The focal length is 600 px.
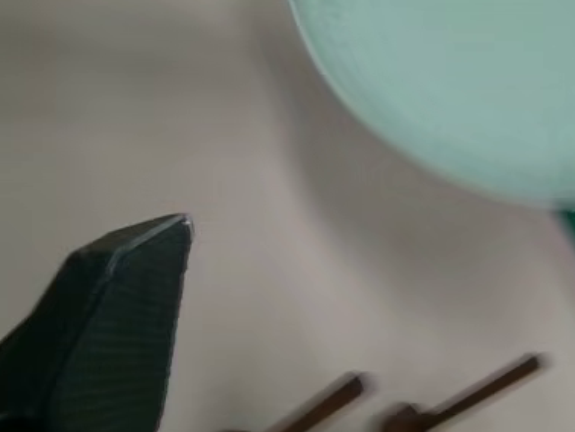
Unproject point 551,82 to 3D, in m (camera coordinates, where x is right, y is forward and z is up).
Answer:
(0.117, 0.255, 0.059)

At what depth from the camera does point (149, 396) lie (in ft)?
0.274

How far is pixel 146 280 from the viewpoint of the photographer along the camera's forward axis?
0.275 ft

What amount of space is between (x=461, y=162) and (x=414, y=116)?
0.028 metres

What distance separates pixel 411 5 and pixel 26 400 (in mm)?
246

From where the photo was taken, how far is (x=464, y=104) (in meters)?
0.252

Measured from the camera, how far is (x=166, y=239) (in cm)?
9.2

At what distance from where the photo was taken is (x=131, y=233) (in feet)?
0.285

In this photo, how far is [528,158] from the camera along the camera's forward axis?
243 mm

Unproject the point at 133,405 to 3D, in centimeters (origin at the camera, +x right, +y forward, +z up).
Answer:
(-1.9, 7.8, -2.4)

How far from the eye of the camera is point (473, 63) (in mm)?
257

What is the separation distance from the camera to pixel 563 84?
0.834ft

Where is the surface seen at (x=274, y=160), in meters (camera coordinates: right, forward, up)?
(-0.007, 0.364, 0.034)

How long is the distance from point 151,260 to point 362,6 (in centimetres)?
20.9

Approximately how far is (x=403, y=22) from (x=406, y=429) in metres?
0.183

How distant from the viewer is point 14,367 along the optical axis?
0.208ft
